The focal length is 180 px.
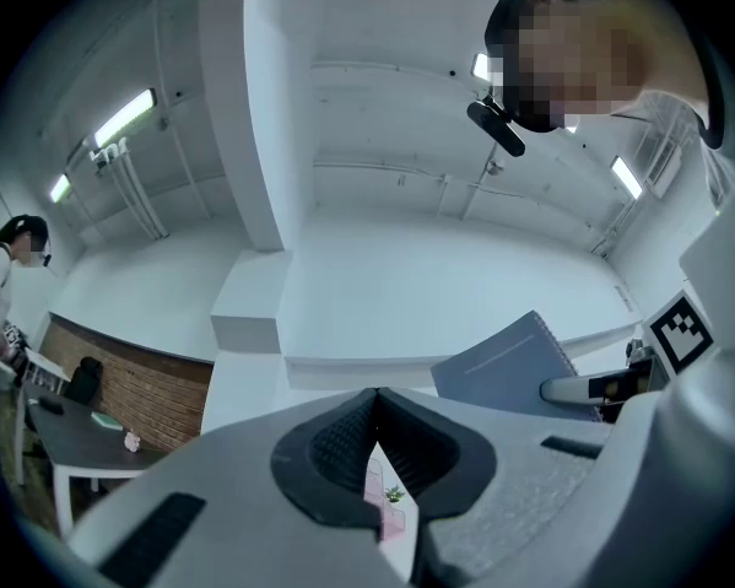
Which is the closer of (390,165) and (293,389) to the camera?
(293,389)

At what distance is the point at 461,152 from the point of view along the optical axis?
1.64m

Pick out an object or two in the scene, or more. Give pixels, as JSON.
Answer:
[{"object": "notebook", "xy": [518, 366]}]

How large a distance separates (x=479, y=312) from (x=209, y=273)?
224.0 cm

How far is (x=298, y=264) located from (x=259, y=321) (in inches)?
20.93

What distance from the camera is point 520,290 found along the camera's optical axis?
4.532ft

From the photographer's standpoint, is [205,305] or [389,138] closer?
[205,305]

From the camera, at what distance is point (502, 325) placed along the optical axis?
1148 mm

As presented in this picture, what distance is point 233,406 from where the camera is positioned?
740 mm

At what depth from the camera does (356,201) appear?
6.372 feet

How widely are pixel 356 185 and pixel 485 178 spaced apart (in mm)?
1393

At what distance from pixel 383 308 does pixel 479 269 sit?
3.267 feet

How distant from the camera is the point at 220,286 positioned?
1.28 meters

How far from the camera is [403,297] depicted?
4.093ft

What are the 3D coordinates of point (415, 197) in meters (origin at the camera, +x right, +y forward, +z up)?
(0.524, 1.878, 1.074)

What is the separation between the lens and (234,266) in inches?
43.29

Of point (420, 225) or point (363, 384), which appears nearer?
point (363, 384)

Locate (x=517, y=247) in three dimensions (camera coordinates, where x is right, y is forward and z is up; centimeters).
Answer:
(177.0, 180.4, 56.1)
